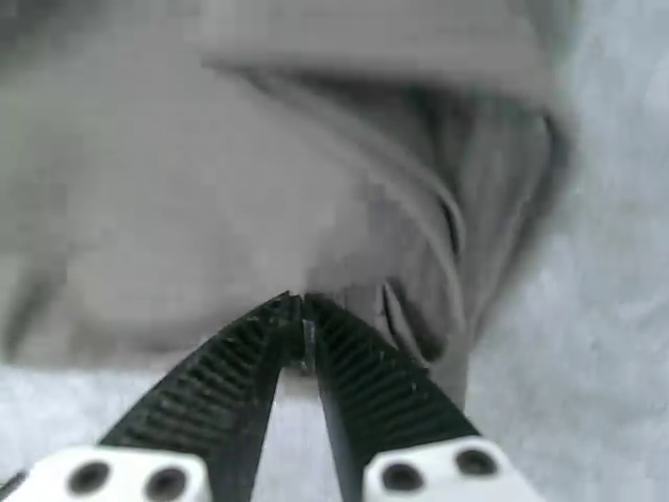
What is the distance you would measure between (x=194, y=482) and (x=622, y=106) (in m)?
0.122

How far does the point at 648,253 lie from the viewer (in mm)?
134

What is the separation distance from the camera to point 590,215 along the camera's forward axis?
0.130 meters

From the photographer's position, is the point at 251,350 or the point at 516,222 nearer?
the point at 251,350

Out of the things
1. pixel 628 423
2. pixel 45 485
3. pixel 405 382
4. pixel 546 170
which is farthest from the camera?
pixel 628 423

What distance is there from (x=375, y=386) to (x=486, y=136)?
0.068m

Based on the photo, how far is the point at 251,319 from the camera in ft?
0.392

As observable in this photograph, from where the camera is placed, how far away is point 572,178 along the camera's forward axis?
0.124 metres

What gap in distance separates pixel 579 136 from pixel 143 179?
4.73 inches

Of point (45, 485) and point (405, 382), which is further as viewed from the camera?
point (405, 382)

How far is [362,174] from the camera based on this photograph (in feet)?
0.432

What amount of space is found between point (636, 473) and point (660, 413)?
0.035 meters

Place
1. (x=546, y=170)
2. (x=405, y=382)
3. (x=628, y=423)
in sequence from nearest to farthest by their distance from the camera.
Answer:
(x=405, y=382) → (x=546, y=170) → (x=628, y=423)

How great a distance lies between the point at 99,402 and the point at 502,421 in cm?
15.8

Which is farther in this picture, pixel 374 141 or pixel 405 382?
pixel 374 141

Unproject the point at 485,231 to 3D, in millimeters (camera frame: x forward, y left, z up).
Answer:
(132, -44, 3)

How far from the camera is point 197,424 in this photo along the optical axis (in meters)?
0.087

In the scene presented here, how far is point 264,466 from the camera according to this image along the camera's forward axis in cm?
20.6

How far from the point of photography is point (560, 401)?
16.7cm

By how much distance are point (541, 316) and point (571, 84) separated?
0.071 meters

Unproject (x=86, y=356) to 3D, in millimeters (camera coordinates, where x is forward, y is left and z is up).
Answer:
(178, 91, -42)

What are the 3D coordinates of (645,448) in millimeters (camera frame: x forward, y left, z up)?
(175, -117, -75)

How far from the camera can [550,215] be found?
5.05 inches
